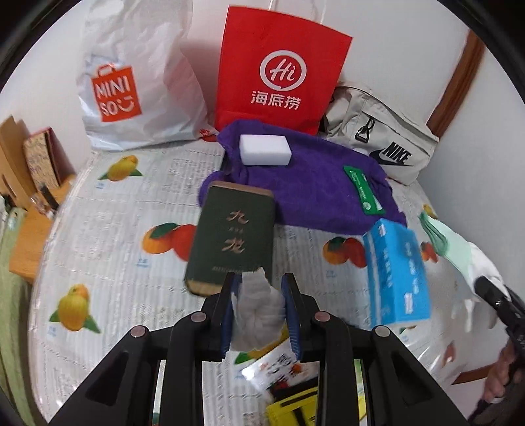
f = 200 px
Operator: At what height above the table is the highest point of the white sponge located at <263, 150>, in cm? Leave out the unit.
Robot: 4.8
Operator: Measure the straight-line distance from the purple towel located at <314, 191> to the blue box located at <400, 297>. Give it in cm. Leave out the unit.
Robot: 21.6
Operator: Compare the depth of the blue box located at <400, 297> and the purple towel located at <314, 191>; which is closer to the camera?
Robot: blue box
